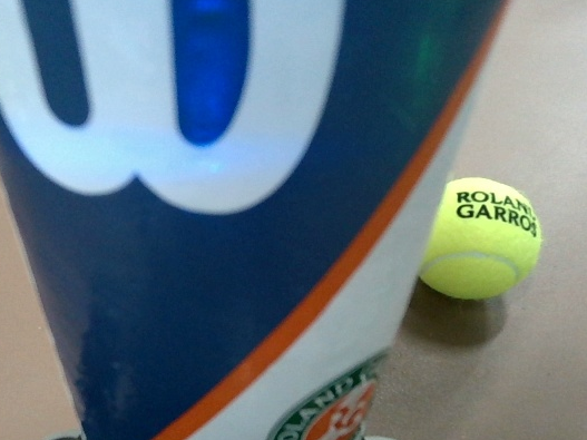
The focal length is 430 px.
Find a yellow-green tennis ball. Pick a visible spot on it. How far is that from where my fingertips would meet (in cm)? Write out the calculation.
Where the fingertips would meet: at (227, 425), depth ≈ 16.4 cm
Yellow-green tennis ball: at (487, 235), depth ≈ 21.1 cm
Ahead = object depth − fingertip depth = 21.1 − 16.4 = 4.7 cm
Right of the fingertips ≈ 12.5 cm
Down from the fingertips ≈ -7.5 cm
Straight-line distance = √(ahead² + right² + down²) = √(4.7² + 12.5² + (-7.5)²) = 15.3 cm
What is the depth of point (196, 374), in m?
0.065
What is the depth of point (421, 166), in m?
0.058
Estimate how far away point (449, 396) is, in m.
0.208
